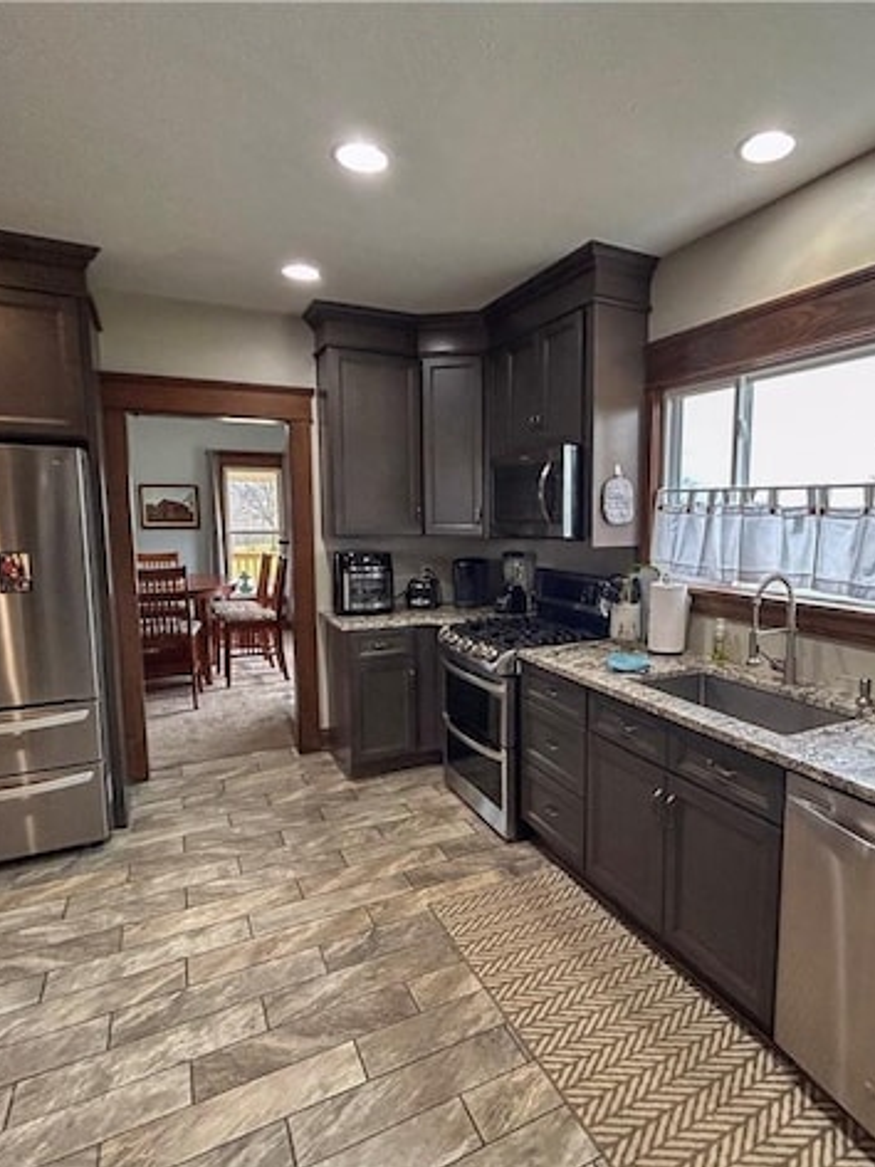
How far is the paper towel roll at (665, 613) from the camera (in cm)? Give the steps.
Edge pixels: (669, 581), (667, 655)
True size ~ 31.3 cm
Size in the image = sqrt((669 - 667)**2 + (655 - 581)**2) = 74 px
Focal length ~ 690 px
Distance = focal length * true size / size in the image = 690 * 31.3 / 74 = 291.9 cm
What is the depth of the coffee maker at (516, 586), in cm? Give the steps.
Edge pixels: (518, 550), (515, 614)
True size ~ 37.9 cm
Size in the image = sqrt((518 - 515)**2 + (614 - 550)**2) = 64 px
Distance = focal length * true size / size in the image = 690 * 37.9 / 64 = 408.6 cm
